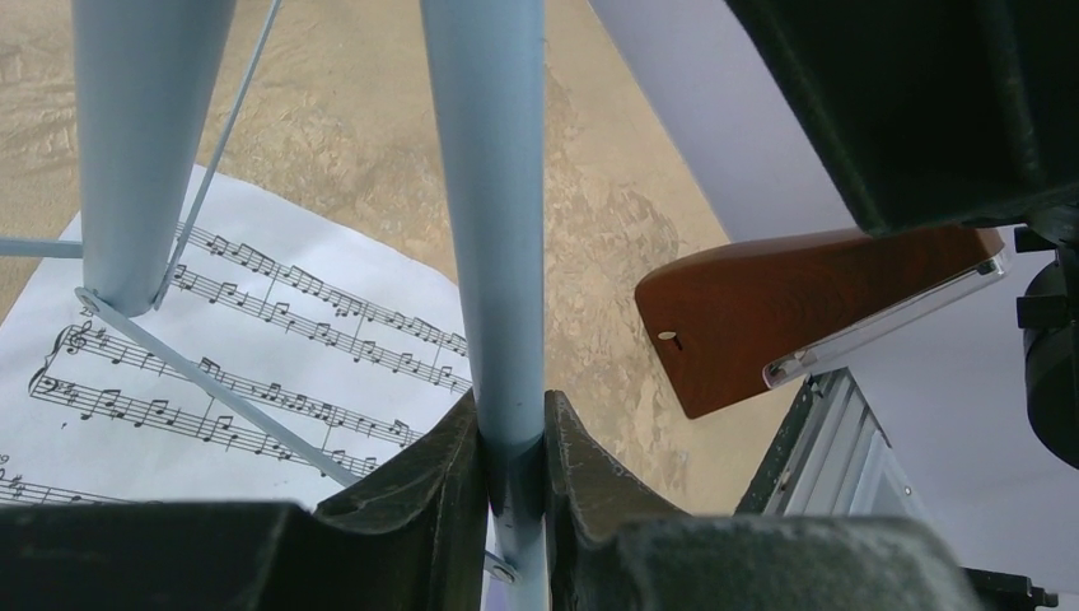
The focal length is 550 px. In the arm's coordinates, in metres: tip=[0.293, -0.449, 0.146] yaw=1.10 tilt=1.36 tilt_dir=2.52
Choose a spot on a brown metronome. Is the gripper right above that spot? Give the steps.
Brown metronome: pixel (814, 306)
Spot straight below the gripper: (358, 469)
Offset right in the picture ~ 0.219 m
Offset up in the picture ~ 0.104 m
Picture right, in the arm's axes = (cos(yaw), sin(yaw)) = (cos(1.10), sin(1.10)) = (0.454, 0.891)
Picture up, in the arm's axes = (-sin(yaw), cos(yaw)) = (-0.891, 0.454)
Move = offset right * picture right + offset up * picture up = 0.219 * (0.454, 0.891) + 0.104 * (-0.891, 0.454) = (0.007, 0.242) m
Target = tip + move = (0.293, -0.449) + (0.007, 0.242) = (0.300, -0.207) m
Length of the move = sqrt(0.007**2 + 0.242**2) = 0.242 m
Lined up (within 0.02 m)? 0.242 >= 0.02, so no
